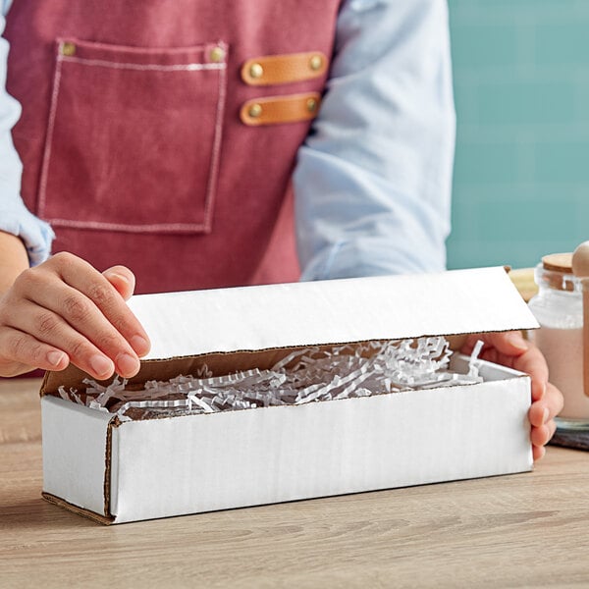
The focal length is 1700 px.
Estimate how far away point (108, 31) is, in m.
1.362
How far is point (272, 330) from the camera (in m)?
0.942
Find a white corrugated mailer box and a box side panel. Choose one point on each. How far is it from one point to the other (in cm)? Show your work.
White corrugated mailer box: at (293, 433), depth ~ 94.1 cm
Box side panel: at (322, 448), depth ~ 95.3 cm
Difference across the image ~ 1.9 cm
Depth difference = 95.3 - 94.1 = 1.2 cm
Total distance = sqrt(difference across the image**2 + depth difference**2) = sqrt(1.9**2 + 1.2**2) = 2.2 cm
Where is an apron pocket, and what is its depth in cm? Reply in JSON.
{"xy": [133, 137], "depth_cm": 138.3}
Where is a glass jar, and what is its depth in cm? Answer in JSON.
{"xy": [562, 334], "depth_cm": 108.1}
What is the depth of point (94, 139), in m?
1.374
